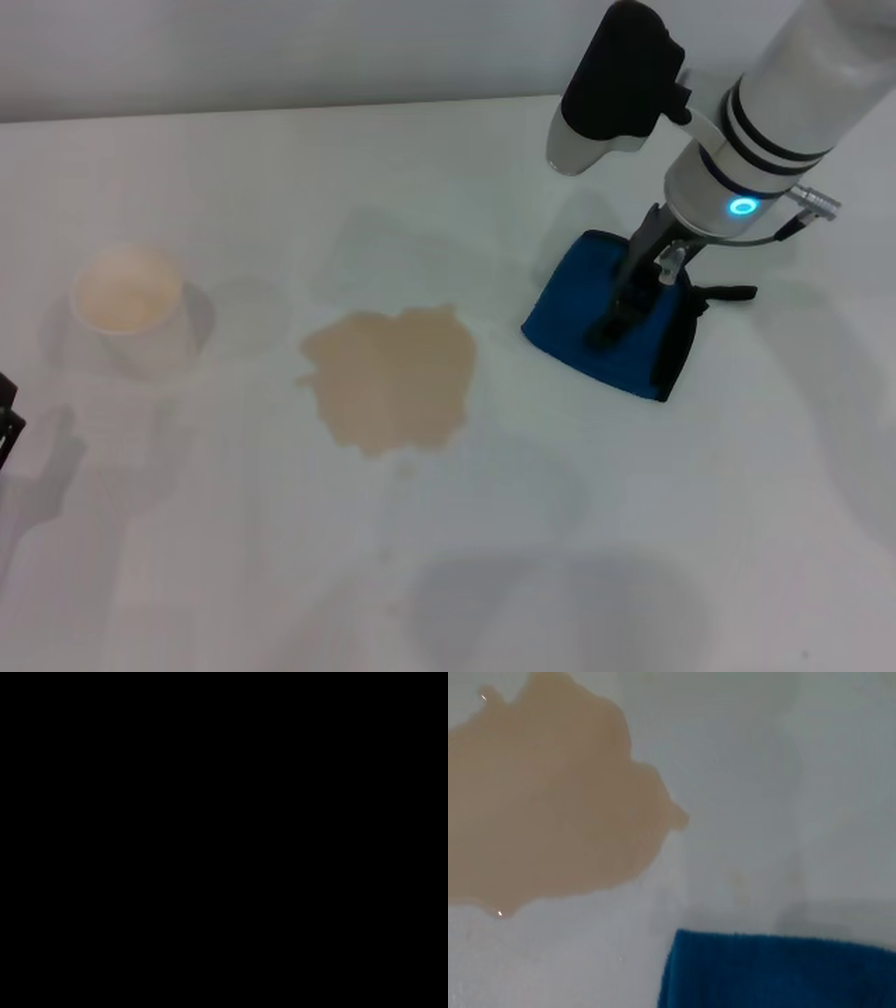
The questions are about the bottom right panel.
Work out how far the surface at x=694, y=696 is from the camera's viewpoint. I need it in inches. Approx. 9.8 in.
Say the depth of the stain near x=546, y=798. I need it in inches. Approx. 8.9 in.
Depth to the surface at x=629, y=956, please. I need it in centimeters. Approx. 20.6 cm.
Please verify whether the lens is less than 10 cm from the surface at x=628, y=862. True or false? False.
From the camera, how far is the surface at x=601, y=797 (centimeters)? Approx. 22.8 cm.
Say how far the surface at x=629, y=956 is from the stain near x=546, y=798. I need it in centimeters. Approx. 9.3 cm.
